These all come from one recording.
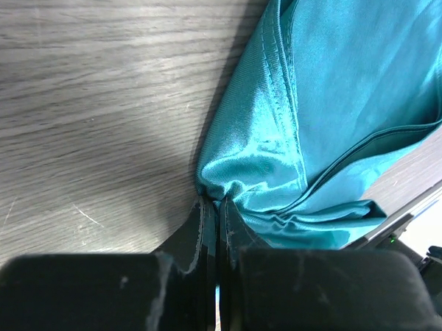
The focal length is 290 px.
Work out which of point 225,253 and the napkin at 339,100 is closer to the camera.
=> point 225,253
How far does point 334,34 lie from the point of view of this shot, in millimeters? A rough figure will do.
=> approximately 140 mm
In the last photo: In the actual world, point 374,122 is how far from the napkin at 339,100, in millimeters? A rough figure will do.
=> approximately 61 mm
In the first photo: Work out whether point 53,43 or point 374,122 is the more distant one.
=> point 374,122
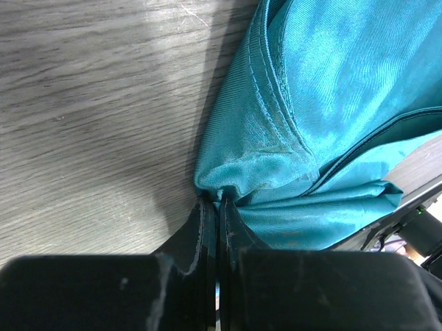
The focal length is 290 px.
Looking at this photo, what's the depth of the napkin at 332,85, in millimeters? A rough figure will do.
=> approximately 143 mm
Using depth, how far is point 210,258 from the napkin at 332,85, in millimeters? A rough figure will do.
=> approximately 107 mm
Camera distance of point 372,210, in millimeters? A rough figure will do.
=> approximately 239 mm
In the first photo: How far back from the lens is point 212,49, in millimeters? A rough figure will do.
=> approximately 105 mm
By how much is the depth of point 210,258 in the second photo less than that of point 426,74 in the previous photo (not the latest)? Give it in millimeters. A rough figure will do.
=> 141 mm
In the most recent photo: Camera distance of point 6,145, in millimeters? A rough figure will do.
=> approximately 81 mm
